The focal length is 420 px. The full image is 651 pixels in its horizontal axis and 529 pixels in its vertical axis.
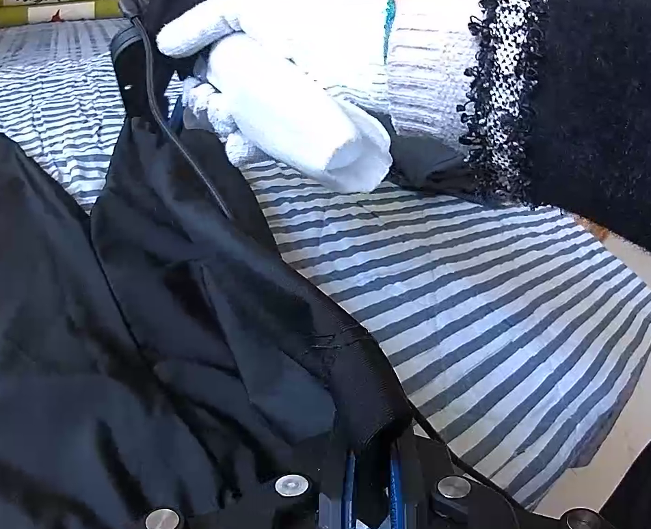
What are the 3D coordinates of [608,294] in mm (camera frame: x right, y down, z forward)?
(348, 33, 435)

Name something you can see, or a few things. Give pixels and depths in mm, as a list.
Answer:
- blue-and-white striped bed (479, 304): 351 mm

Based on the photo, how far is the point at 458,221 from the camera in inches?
18.28

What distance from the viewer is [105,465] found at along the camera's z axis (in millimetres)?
158

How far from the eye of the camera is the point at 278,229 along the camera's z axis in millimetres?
359

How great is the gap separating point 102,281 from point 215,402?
0.388 ft

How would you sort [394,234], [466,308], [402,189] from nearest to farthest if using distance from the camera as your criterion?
[466,308] < [394,234] < [402,189]

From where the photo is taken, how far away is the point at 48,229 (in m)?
0.271

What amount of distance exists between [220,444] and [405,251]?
256mm

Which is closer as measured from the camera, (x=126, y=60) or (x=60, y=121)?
(x=126, y=60)

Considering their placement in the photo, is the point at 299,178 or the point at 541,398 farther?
the point at 299,178

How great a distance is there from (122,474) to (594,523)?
183 millimetres

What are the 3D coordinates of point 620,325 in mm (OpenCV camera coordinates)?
(328, 65, 383)

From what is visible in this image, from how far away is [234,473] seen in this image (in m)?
0.173

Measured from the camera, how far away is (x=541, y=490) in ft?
0.676

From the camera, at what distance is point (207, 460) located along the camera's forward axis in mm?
174

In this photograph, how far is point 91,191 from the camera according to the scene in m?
0.336

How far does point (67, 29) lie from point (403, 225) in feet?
3.687
